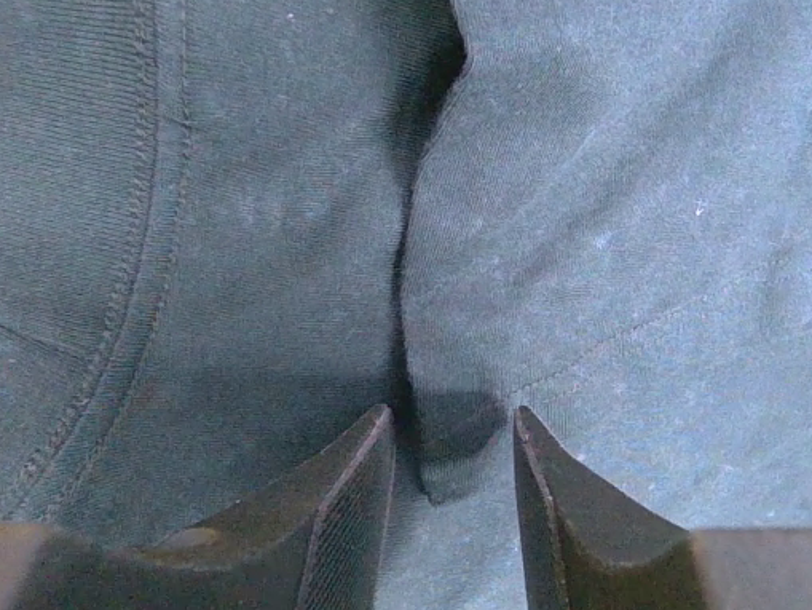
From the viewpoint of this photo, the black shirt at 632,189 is 0.15 metres away.
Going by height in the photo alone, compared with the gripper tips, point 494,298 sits higher.
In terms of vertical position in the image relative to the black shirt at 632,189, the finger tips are further down.
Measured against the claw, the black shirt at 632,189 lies right.
